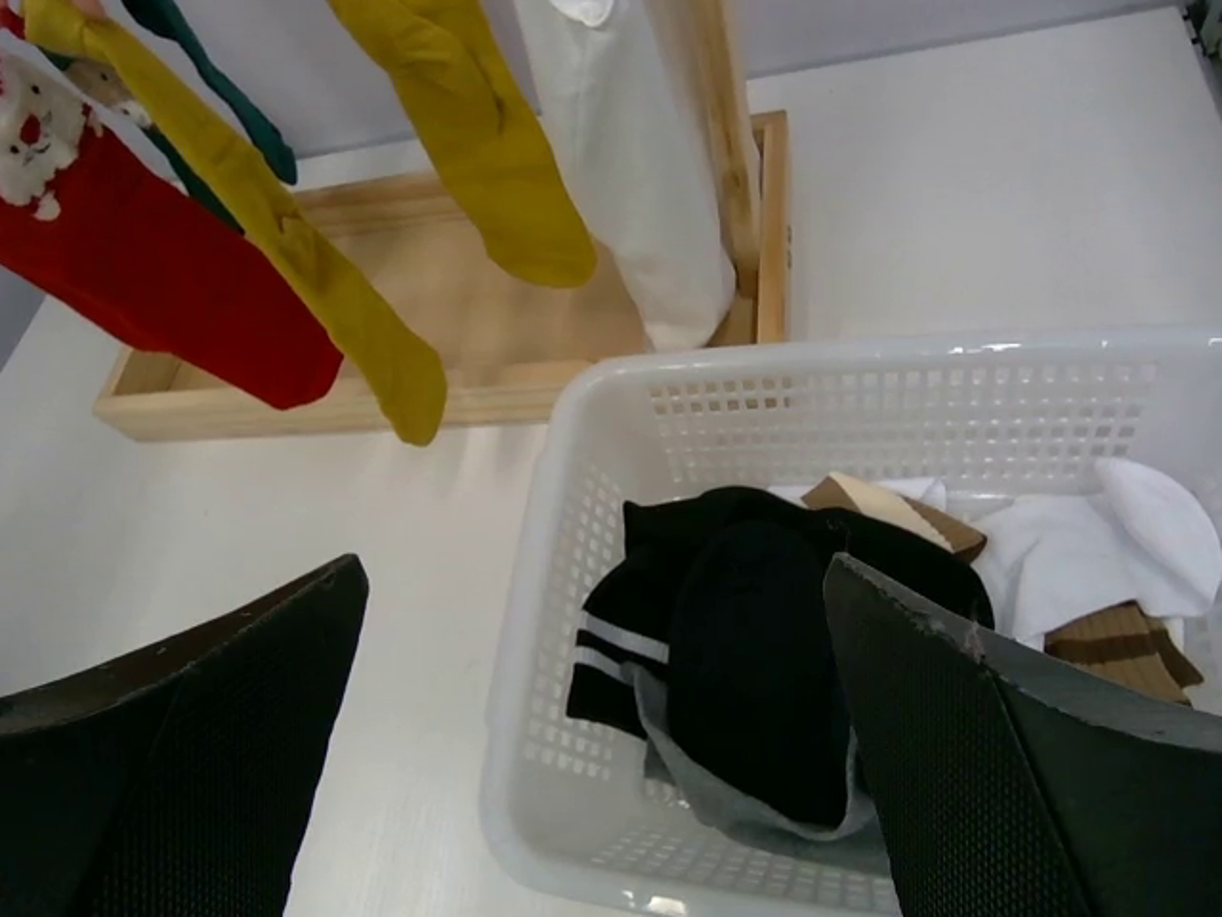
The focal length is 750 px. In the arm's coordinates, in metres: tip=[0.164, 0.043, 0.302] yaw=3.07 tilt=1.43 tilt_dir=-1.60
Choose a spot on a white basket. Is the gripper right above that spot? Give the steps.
White basket: at (1007, 419)
Where the gripper would land: (739, 764)
Offset right in the image: about 0.153 m
Offset up in the image: about 0.160 m
Image right, in the arm's axes = (cos(yaw), sin(yaw)) = (cos(3.07), sin(3.07)) = (-0.997, 0.072)
Image up, in the arm's axes = (-sin(yaw), cos(yaw)) = (-0.072, -0.997)
Move = offset right * image right + offset up * image up = 0.153 * (-0.997, 0.072) + 0.160 * (-0.072, -0.997) = (-0.164, -0.149) m
Target = tip + move = (0.164, 0.043) + (-0.164, -0.149) = (0.000, -0.106) m
Distance to move = sqrt((-0.164)^2 + (-0.149)^2) = 0.222 m
Lined up (within 0.02 m)? 0.222 >= 0.02, so no
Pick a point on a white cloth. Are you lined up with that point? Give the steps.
White cloth: at (621, 113)
Where the gripper would land: (739, 764)
Offset right in the image: about -0.007 m
Offset up in the image: about 0.234 m
Image right, in the arm's axes = (cos(yaw), sin(yaw)) = (cos(3.07), sin(3.07)) = (-0.997, 0.072)
Image up, in the arm's axes = (-sin(yaw), cos(yaw)) = (-0.072, -0.997)
Move = offset right * image right + offset up * image up = -0.007 * (-0.997, 0.072) + 0.234 * (-0.072, -0.997) = (-0.010, -0.234) m
Target = tip + move = (0.164, 0.043) + (-0.010, -0.234) = (0.154, -0.191) m
Distance to move = sqrt((-0.010)^2 + (-0.234)^2) = 0.234 m
Lined up (within 0.02 m)? 0.234 >= 0.02, so no
